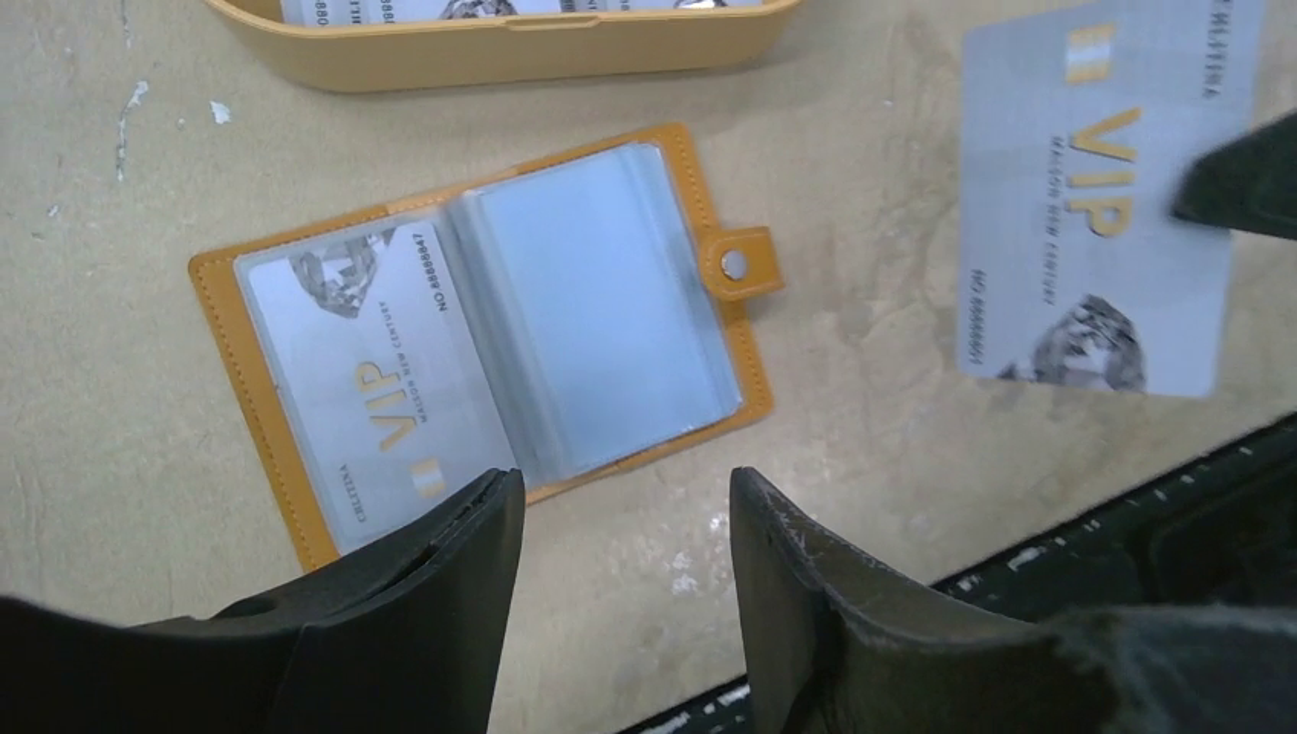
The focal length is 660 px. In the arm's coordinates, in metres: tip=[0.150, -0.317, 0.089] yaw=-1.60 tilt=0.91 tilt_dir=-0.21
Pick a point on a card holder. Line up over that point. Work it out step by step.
Card holder: pixel (490, 337)
Spot straight below the gripper: (589, 462)
Error right in the image ~ -0.032 m
Error up in the image ~ 0.039 m
Image right, in the arm's axes = (cos(yaw), sin(yaw)) = (cos(-1.60), sin(-1.60)) = (-0.029, -1.000)
Image up, in the arm's axes = (-sin(yaw), cos(yaw)) = (1.000, -0.029)
Move = error right * image right + error up * image up = -0.032 * (-0.029, -1.000) + 0.039 * (1.000, -0.029) = (0.040, 0.031) m
Target = tip + move = (0.150, -0.317) + (0.040, 0.031) = (0.190, -0.286) m
Length of the move = sqrt(0.040**2 + 0.031**2) = 0.051 m
Lined up to begin with (within 0.02 m)? 0.051 >= 0.02, so no
